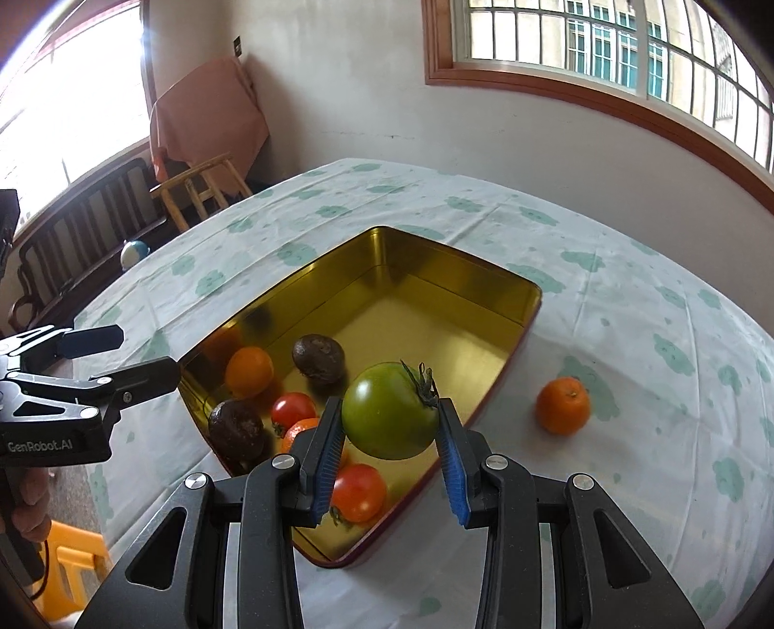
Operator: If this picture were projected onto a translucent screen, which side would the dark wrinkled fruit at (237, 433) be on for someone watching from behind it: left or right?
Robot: right
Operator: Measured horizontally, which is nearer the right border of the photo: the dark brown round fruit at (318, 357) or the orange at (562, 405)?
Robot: the orange
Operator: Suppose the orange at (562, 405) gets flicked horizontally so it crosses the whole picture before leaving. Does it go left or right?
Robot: left
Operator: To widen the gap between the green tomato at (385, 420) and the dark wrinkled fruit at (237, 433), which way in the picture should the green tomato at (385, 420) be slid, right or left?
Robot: right
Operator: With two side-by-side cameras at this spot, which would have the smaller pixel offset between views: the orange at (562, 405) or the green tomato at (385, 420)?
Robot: the orange
